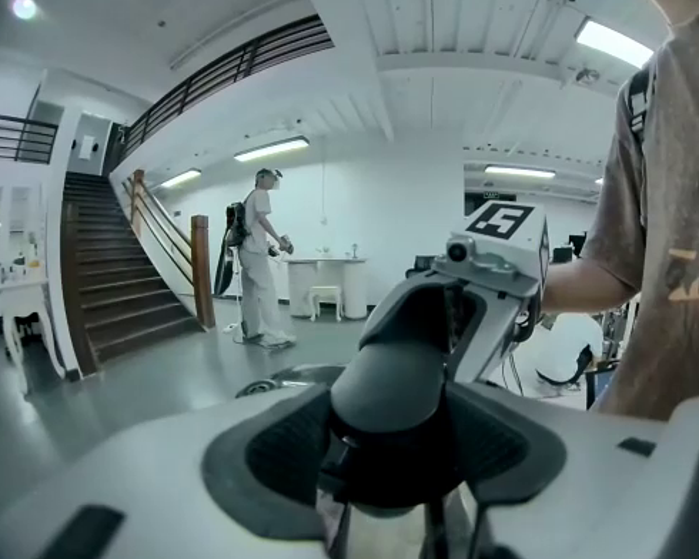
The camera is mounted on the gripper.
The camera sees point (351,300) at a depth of 2.64 m.
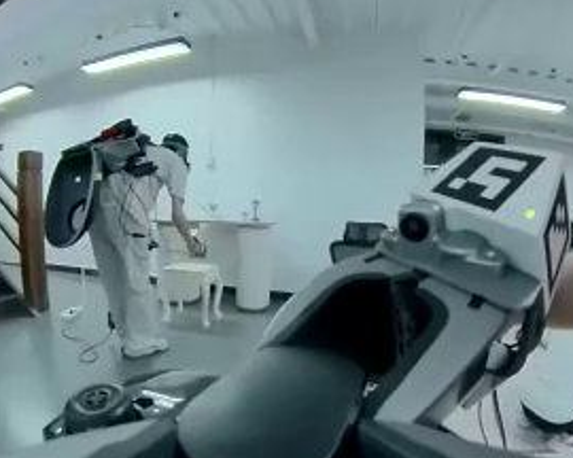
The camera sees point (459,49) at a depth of 2.88 m.
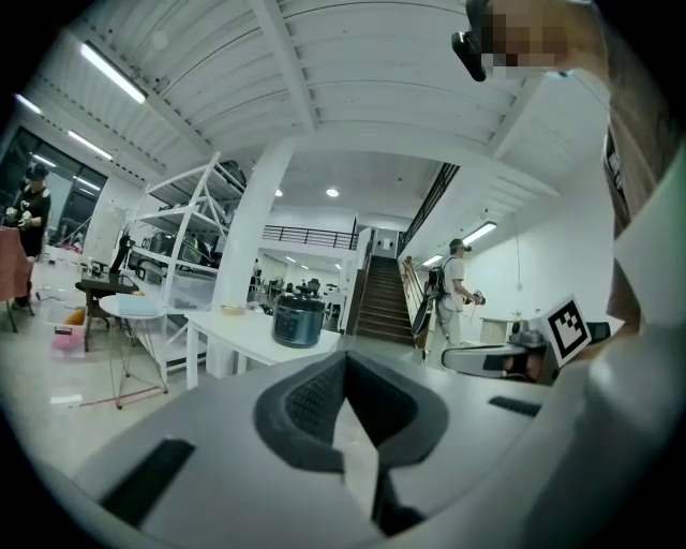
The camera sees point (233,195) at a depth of 1.50 m.
